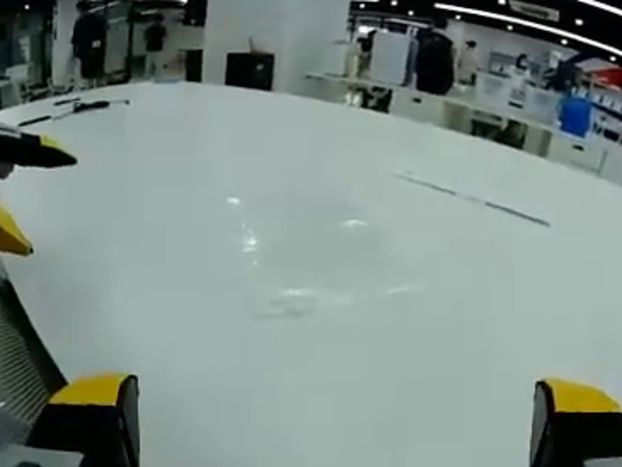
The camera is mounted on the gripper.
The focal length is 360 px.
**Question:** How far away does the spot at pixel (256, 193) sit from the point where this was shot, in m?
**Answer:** 0.503

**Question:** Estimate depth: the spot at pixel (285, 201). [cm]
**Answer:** 49.0

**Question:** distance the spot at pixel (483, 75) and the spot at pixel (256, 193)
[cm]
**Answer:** 231.8

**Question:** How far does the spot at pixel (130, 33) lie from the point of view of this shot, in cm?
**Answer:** 480.2

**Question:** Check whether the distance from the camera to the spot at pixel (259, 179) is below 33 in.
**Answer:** yes

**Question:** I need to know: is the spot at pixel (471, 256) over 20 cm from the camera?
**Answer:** yes

